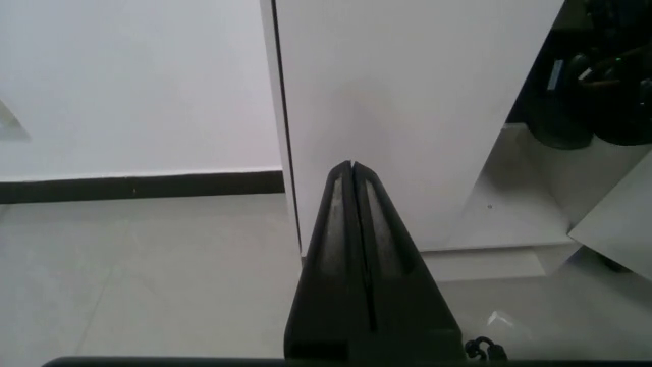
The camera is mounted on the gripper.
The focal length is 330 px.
Q: Point x=471, y=167: more than 47 cm from the lens or not? Yes or no?
A: no
Q: Please determine how far apart point x=111, y=192 and point x=471, y=167 are. I need it in cm.
A: 60.6 cm
Q: How far do you reckon point x=446, y=44 is from point x=88, y=42 (cm)?
A: 45.2 cm
